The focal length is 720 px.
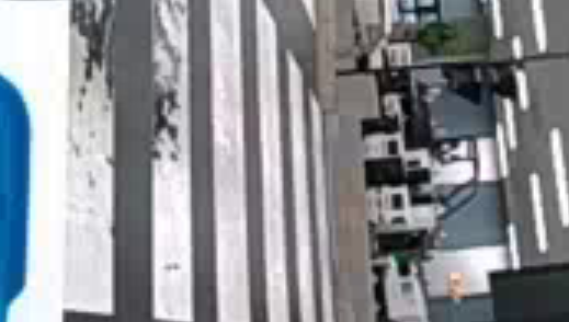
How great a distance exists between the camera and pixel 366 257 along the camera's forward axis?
7.650 m

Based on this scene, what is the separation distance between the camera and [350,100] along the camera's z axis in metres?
7.454

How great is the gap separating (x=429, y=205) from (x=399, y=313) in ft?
4.497

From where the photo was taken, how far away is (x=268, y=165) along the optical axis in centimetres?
461.0

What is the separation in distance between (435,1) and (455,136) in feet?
5.146

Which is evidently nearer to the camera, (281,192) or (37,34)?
(37,34)

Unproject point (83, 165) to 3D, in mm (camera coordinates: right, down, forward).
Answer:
(-608, 18, 2277)

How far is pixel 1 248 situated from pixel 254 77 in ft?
13.631

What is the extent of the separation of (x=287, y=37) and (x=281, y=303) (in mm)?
2205

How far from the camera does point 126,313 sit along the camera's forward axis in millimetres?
2447

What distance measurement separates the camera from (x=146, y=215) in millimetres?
2699

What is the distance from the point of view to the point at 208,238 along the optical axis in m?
3.367

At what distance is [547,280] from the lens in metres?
1.603

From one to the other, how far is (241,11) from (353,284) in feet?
12.467

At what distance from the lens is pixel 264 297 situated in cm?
423.6

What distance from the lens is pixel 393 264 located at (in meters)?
8.678

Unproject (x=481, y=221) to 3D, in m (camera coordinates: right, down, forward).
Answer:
(2.428, 0.747, 8.540)

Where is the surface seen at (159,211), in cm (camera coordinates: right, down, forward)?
(-47.2, 19.9, 281.7)

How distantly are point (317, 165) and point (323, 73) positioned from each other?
1036 mm

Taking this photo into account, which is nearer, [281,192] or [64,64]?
[64,64]
